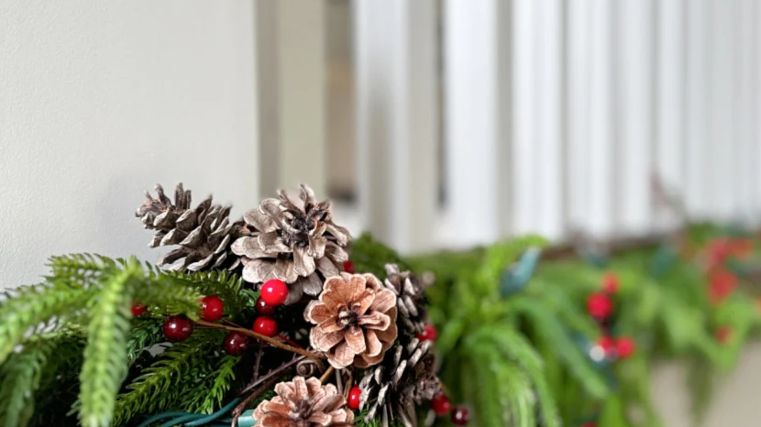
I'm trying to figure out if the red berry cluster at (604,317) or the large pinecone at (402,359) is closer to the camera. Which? Of the red berry cluster at (604,317) and the large pinecone at (402,359), the camera is closer to the large pinecone.
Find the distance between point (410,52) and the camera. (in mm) The estimated depth of point (410,52) from the camera is 981 millimeters.
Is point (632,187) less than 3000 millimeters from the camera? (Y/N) Y.
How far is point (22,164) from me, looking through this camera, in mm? Along the camera's viewing axis, point (22,164) is 640 millimeters out.
